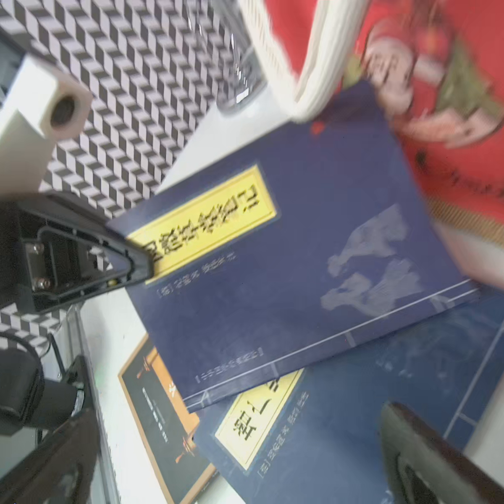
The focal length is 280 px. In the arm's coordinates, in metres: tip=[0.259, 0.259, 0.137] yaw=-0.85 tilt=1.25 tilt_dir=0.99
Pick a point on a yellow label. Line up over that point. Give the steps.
Yellow label: pixel (229, 211)
Spot straight below the gripper: (327, 457)
Error right in the image ≈ -0.001 m
Error up in the image ≈ 0.114 m
Image right, in the arm's axes = (cos(yaw), sin(yaw)) = (cos(-0.85), sin(-0.85)) = (0.660, -0.751)
Image up, in the arm's axes = (-sin(yaw), cos(yaw)) = (0.751, 0.660)
Move = error right * image right + error up * image up = -0.001 * (0.660, -0.751) + 0.114 * (0.751, 0.660) = (0.085, 0.076) m
New position = tip + move = (0.259, 0.259) + (0.085, 0.076) = (0.344, 0.335) m
Distance to move = sqrt(0.085^2 + 0.076^2) = 0.114 m
Lined up to begin with (within 0.02 m)? 0.114 >= 0.02, so no
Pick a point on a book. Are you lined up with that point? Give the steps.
Book: pixel (301, 259)
Spot straight below the gripper: (327, 457)
Error right in the image ≈ 0.024 m, ignoring height (the point only appears left of the landing spot because of the viewpoint)
Error up in the image ≈ 0.089 m
Image right, in the arm's axes = (cos(yaw), sin(yaw)) = (cos(-0.85), sin(-0.85)) = (0.660, -0.751)
Image up, in the arm's axes = (-sin(yaw), cos(yaw)) = (0.751, 0.660)
Move = error right * image right + error up * image up = 0.024 * (0.660, -0.751) + 0.089 * (0.751, 0.660) = (0.083, 0.041) m
New position = tip + move = (0.259, 0.259) + (0.083, 0.041) = (0.342, 0.300) m
Distance to move = sqrt(0.083^2 + 0.041^2) = 0.093 m
Lined up (within 0.02 m)? 0.093 >= 0.02, so no
